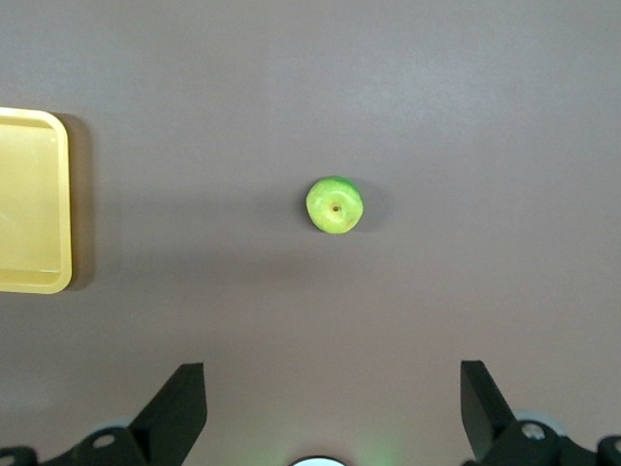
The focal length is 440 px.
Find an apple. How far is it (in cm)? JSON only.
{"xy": [335, 207], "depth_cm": 59.4}
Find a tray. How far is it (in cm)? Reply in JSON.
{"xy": [36, 265], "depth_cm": 65.2}
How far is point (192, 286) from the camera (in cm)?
67.1
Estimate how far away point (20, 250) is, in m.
0.647
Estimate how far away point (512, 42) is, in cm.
62.0
